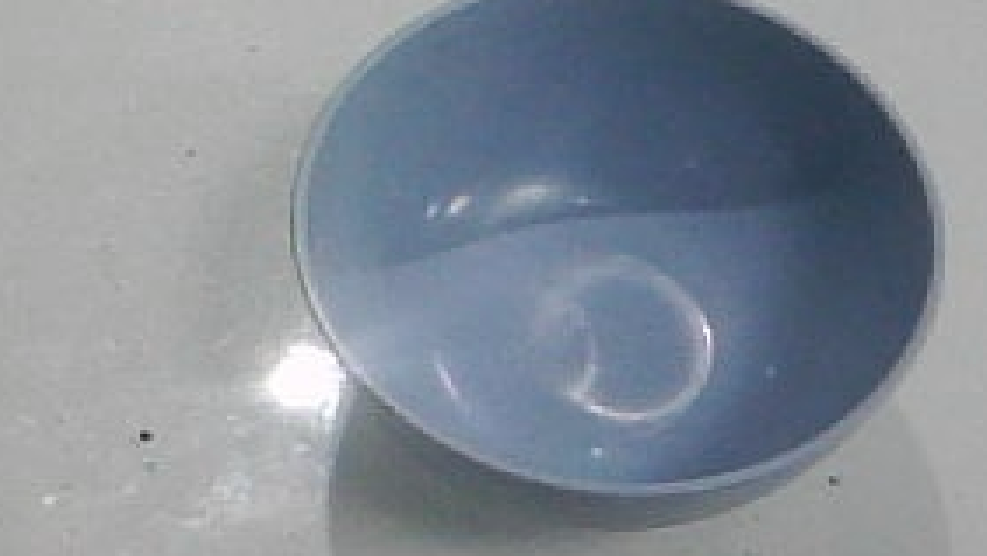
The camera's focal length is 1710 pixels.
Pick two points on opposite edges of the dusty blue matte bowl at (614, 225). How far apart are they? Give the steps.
True size ≈ 13.4 cm
Edges: (313, 136), (918, 337)
Size in the image = √((918 − 313)² + (337 − 136)²) = 638 px
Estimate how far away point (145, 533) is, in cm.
38.2
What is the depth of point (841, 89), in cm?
37.9
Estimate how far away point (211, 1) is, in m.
0.471
